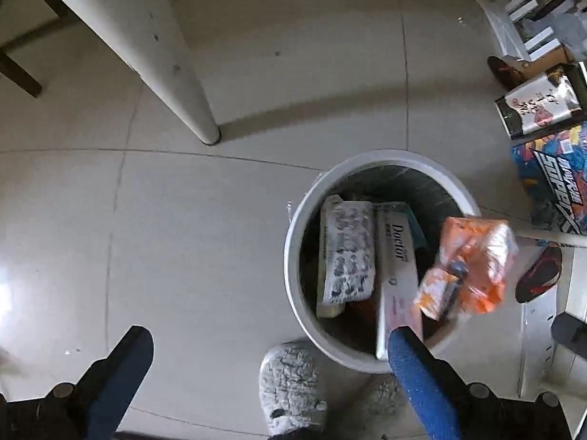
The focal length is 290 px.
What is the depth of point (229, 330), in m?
0.586
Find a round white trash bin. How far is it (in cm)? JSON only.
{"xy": [296, 282], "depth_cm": 30.6}
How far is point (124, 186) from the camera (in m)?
0.585
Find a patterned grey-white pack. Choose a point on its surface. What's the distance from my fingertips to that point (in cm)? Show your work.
Where the fingertips would meet: pixel (268, 320), depth ≈ 13.1 cm
Patterned grey-white pack: pixel (347, 254), depth ≈ 31.8 cm
Forward = object depth - fingertip depth = 31.8 - 13.1 = 18.7 cm
Right of the fingertips ≈ 8.7 cm
Down from the fingertips ≈ -2.4 cm
Straight-line distance = sqrt(forward^2 + right^2 + down^2) = sqrt(18.7^2 + 8.7^2 + (-2.4)^2) = 20.8 cm
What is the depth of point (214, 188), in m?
0.582
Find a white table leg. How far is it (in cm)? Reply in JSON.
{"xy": [190, 110], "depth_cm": 38.8}
